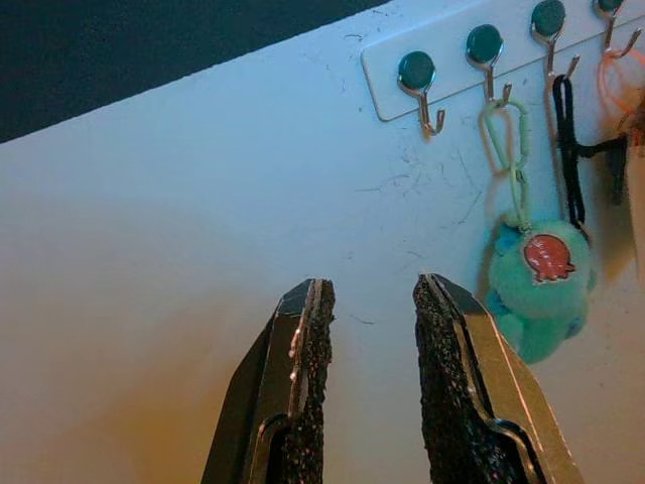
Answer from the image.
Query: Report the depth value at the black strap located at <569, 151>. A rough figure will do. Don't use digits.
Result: Two hundred forty-three millimetres.
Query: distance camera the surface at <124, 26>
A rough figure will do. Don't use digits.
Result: One hundred seventy-seven millimetres.
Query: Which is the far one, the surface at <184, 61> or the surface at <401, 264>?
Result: The surface at <401, 264>.
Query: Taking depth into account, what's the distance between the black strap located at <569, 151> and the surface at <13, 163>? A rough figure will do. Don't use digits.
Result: Two hundred ninety-two millimetres.
